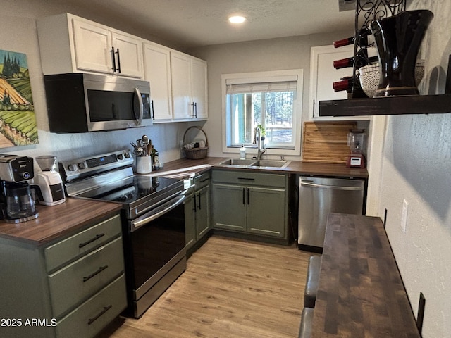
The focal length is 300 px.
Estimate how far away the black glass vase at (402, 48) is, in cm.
81.7
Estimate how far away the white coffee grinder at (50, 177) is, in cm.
205.5
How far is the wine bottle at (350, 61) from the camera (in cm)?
102.1
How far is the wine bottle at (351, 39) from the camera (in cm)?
109.2
